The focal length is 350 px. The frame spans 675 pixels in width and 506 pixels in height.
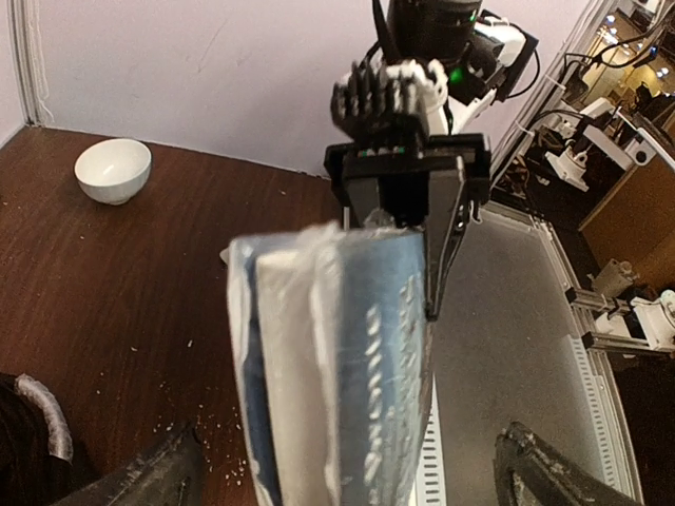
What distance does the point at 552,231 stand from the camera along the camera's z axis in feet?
2.723

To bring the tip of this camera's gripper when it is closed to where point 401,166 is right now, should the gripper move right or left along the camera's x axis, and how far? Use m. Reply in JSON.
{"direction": "right", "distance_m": 0.029}

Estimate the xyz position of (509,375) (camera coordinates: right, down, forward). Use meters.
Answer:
(0.252, 0.173, 0.492)

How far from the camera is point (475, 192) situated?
0.710ft

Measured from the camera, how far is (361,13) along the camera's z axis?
1.555 ft

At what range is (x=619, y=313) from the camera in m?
0.698

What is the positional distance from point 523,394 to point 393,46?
0.504m

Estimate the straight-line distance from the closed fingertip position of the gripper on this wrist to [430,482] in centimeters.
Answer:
34.7

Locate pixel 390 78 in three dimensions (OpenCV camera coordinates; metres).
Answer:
(0.016, -0.067, 0.116)

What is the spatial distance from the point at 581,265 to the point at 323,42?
257.4cm

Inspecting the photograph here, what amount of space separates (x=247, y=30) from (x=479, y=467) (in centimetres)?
74.1

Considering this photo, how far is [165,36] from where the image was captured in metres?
0.479

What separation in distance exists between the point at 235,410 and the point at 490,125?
63.5 centimetres

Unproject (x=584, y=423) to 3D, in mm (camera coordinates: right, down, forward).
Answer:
(409, 273, 474)

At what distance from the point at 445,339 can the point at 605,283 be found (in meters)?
2.364

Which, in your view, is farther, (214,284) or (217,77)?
(217,77)

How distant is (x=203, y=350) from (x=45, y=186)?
16.08 inches

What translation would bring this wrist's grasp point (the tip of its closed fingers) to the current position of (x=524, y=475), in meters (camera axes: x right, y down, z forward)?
(0.045, 0.002, -0.020)

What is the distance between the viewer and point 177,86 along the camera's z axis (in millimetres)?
556

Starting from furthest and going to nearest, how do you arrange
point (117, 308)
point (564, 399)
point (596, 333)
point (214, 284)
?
point (596, 333) > point (564, 399) > point (214, 284) > point (117, 308)

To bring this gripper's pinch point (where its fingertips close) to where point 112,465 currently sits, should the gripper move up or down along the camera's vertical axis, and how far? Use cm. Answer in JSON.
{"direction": "down", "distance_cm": 15.0}

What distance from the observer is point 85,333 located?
0.336 meters

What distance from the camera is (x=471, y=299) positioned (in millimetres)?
569

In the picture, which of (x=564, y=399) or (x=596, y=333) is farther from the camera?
(x=596, y=333)

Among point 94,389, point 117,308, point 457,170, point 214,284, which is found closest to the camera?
point 457,170

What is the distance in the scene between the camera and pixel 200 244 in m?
0.472

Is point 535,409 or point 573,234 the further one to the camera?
point 573,234
